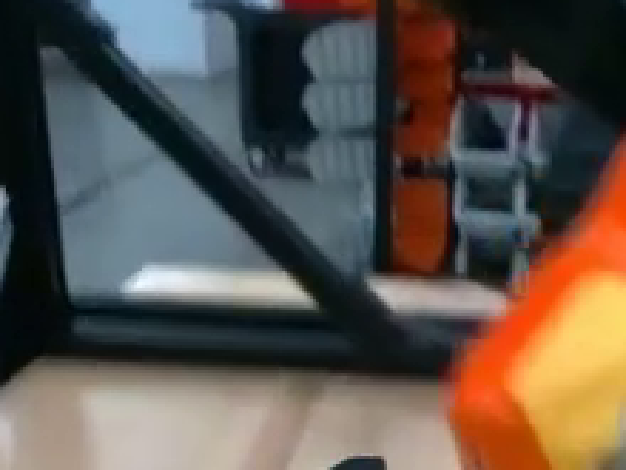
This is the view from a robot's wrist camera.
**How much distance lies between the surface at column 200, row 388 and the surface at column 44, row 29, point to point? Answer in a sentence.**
My estimate is 21.7 cm.

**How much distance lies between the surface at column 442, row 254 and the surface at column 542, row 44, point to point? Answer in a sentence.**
My estimate is 246.7 cm.

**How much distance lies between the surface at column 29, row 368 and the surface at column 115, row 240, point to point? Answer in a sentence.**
My estimate is 284.6 cm.

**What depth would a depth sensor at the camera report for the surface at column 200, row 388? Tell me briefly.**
56.9 cm, roughly.

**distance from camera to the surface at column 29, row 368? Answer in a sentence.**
It's 60.4 cm away.

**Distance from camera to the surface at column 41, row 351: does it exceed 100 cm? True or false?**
False.

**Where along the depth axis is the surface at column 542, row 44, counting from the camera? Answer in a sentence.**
Its depth is about 20.0 cm.

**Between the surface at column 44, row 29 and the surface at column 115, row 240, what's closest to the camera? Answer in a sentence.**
It looks like the surface at column 44, row 29 is nearer.

